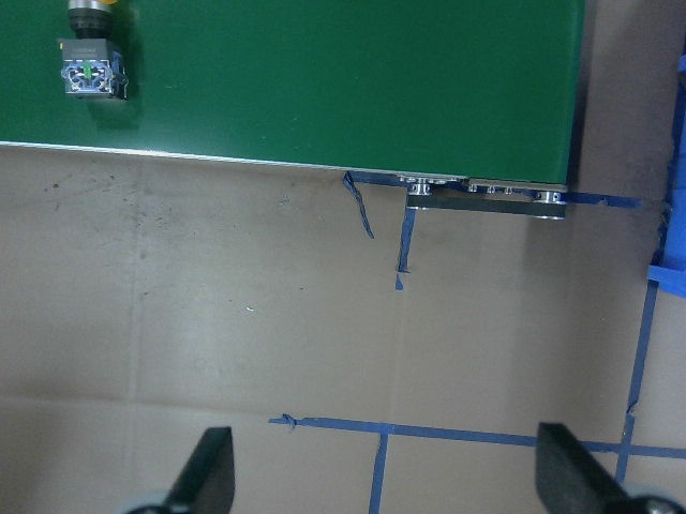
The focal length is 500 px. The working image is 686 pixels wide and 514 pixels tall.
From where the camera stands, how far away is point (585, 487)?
0.376ft

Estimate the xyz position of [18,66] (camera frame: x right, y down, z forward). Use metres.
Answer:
(-0.255, -0.149, 0.387)

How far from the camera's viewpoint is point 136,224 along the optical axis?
1.529ft

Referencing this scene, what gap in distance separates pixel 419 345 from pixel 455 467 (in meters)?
0.128

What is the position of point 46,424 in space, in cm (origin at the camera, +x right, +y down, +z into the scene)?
(-29.2, 16.4, 48.5)

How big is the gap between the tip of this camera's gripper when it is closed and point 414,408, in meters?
0.341

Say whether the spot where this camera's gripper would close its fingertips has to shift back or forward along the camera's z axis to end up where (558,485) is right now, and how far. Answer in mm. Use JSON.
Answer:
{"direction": "back", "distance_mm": 30}

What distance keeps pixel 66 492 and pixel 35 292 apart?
20.2 centimetres

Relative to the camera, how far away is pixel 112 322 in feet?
1.560

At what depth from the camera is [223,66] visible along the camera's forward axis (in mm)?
386

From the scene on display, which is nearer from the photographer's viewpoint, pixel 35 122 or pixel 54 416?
pixel 35 122

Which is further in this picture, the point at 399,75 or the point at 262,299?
the point at 262,299

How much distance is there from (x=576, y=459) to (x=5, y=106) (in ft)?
1.480

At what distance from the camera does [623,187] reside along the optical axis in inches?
18.23

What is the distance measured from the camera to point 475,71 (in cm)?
38.7

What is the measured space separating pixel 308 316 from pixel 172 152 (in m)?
0.191

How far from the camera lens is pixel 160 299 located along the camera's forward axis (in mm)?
473

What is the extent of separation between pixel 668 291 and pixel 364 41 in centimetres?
36.4

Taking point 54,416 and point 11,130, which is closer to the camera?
point 11,130

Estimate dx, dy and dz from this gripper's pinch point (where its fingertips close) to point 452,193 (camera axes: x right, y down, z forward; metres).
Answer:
(0.077, -0.111, 0.253)

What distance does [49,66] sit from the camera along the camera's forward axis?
15.23 inches

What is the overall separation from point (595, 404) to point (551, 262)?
0.147 metres

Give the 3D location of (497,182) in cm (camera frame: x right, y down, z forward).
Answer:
(11.9, -5.8, 38.9)

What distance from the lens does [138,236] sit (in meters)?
0.467

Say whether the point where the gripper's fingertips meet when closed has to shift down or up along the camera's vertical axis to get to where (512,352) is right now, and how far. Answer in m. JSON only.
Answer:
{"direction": "down", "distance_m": 0.034}
